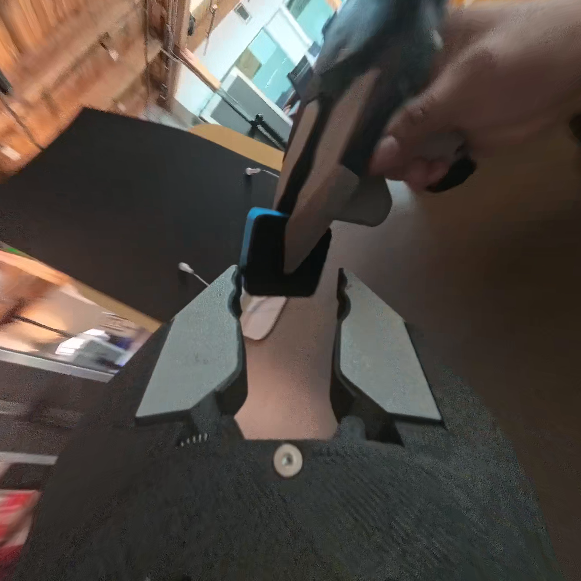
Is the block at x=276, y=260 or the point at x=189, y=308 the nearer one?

That's the point at x=189, y=308.

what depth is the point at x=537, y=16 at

Approximately 11.1 centimeters.

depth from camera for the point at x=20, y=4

About 253.4 centimeters.

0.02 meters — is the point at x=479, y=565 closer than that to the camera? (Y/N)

N

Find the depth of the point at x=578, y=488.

It's roughly 10.5 centimeters from the lens.

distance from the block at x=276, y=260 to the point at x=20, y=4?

About 472.2 centimeters.

